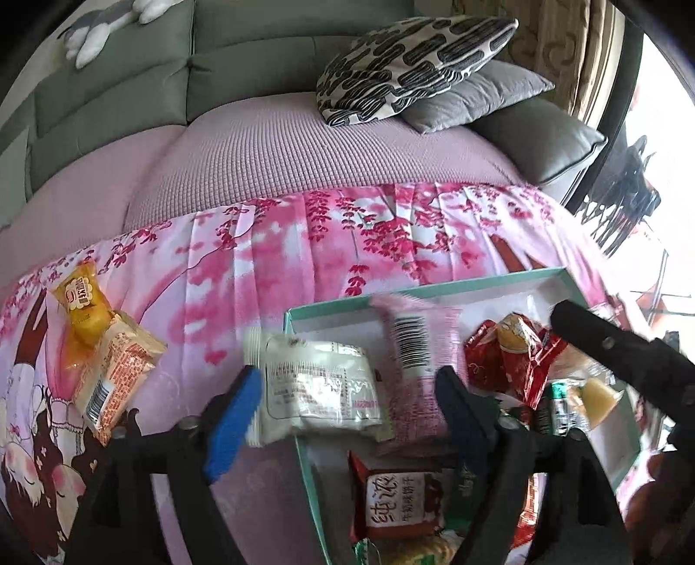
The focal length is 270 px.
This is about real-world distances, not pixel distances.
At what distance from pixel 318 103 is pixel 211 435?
567 mm

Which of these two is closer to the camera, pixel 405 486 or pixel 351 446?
pixel 405 486

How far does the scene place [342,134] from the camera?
36.9 cm

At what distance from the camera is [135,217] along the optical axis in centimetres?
29.6

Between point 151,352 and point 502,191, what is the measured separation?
471 mm

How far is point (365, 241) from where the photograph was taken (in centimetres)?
25.1

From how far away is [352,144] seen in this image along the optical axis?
0.357 m

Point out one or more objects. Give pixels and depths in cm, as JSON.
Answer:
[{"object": "white packet", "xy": [322, 393], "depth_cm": 12.8}, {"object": "pink floral bedspread", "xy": [304, 244], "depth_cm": 24.1}]

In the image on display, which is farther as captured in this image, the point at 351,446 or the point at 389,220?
the point at 389,220

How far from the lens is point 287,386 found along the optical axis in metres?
0.126

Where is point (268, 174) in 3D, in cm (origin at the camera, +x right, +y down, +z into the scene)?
(-10.3, -16.4, 31.4)

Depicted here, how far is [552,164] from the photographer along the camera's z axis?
0.377m

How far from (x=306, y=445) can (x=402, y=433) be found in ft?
0.195

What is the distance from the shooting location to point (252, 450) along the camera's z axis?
0.141 m

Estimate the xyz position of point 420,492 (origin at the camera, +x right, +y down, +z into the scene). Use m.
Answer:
(0.039, 0.102, 0.110)

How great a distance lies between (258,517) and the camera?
0.380ft

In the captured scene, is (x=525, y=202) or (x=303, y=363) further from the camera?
(x=525, y=202)
